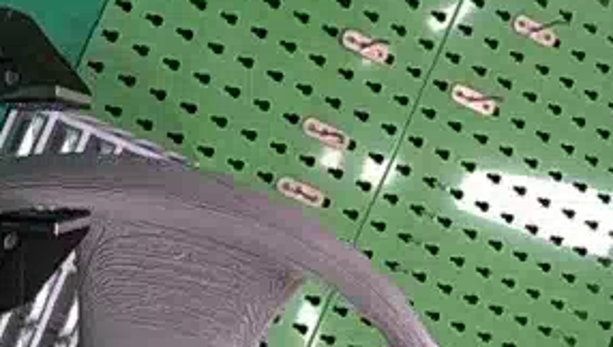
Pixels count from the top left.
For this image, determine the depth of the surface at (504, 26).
76.0 cm
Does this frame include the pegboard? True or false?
true
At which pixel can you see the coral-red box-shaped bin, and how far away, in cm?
coral-red box-shaped bin not found
